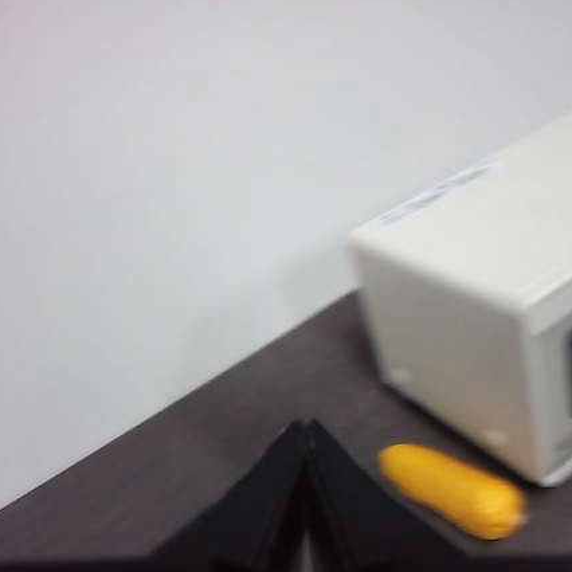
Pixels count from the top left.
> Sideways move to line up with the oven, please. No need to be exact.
About 160 mm right.
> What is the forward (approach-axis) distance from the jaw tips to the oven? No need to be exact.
Something like 298 mm.
